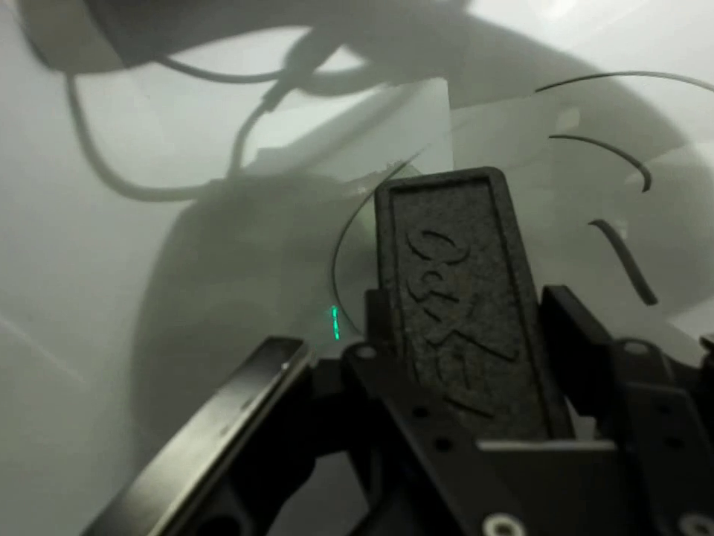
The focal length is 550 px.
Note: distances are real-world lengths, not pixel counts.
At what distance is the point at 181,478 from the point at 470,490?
0.04 m

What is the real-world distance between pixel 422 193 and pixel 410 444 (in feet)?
0.41

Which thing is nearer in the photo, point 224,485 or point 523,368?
point 224,485

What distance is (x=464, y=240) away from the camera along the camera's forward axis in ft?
0.59

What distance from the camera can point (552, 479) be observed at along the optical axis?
0.285 feet

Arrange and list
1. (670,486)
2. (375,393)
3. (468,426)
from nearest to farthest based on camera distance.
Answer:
(670,486) → (375,393) → (468,426)

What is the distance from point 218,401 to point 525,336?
91 mm

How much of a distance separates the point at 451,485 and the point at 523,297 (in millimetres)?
97

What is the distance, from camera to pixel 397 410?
9.4 cm

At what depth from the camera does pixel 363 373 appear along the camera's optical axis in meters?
0.11

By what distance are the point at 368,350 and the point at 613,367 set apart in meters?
0.05

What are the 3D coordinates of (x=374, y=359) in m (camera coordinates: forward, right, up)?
(0.120, 0.004, -0.020)

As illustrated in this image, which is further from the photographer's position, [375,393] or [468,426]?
[468,426]

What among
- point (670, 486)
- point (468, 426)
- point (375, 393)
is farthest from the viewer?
point (468, 426)

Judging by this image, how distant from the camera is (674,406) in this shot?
0.314ft

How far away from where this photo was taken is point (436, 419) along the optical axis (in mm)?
93

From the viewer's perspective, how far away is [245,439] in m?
0.09

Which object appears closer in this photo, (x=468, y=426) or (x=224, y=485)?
(x=224, y=485)

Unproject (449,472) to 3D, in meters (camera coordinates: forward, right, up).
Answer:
(0.078, 0.013, -0.029)

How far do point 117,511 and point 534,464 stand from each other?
65 millimetres

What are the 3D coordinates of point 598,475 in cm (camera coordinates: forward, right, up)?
(8.8, 3.9, -3.4)

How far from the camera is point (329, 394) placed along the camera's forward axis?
0.382 feet

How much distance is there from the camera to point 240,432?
96mm
